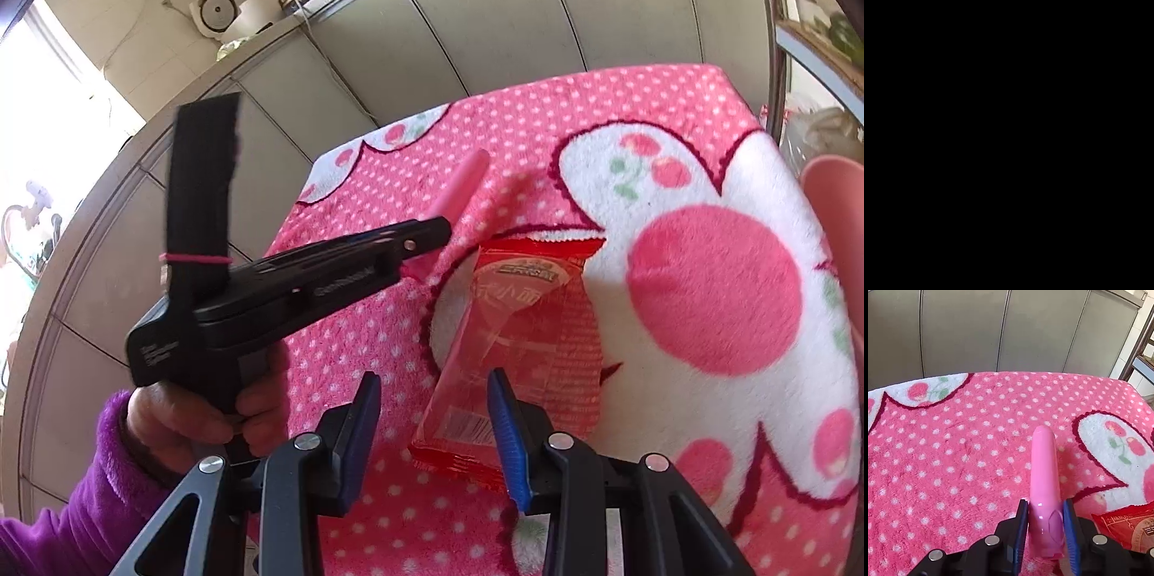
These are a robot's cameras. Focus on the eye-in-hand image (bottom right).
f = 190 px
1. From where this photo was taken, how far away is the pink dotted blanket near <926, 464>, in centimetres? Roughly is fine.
Around 16 centimetres.
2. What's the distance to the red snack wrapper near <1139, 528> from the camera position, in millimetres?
Around 94 millimetres.
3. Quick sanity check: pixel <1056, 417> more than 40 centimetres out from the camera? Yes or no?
No.
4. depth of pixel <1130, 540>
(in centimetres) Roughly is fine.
Around 9 centimetres.
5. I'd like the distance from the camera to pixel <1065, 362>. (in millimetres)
Around 1028 millimetres.
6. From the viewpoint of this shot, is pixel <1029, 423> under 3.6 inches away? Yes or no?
No.
